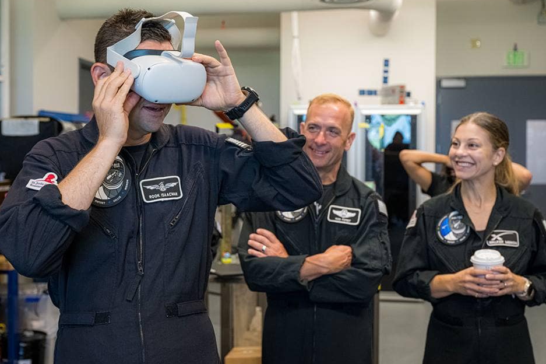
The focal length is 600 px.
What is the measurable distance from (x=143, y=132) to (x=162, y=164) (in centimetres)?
9

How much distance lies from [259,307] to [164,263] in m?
2.07

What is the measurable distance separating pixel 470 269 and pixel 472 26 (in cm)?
550

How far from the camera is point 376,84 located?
19.8 ft

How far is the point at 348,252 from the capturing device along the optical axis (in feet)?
6.94

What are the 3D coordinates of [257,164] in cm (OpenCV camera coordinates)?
(-4, -4, 149)

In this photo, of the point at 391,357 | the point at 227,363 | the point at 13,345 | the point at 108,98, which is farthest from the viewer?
the point at 391,357

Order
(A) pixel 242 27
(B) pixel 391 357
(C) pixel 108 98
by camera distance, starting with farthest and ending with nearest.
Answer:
(A) pixel 242 27 > (B) pixel 391 357 > (C) pixel 108 98

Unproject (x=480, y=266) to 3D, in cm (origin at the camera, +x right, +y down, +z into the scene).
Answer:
(68, 28, 197)

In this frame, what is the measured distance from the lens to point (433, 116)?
5970 millimetres

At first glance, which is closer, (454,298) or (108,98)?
(108,98)

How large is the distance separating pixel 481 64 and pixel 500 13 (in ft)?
1.97

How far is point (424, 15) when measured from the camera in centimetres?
597

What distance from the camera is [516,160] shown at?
665 cm

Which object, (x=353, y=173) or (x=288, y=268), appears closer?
(x=288, y=268)

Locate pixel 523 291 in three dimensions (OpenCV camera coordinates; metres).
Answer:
(0.85, 0.37, 2.04)

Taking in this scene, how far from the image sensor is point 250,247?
222cm

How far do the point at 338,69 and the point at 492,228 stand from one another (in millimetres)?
4133

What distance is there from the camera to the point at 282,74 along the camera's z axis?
244 inches

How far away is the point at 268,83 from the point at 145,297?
6.61 m

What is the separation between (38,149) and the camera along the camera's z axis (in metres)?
1.34

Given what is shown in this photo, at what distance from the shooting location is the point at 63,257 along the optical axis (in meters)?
1.34
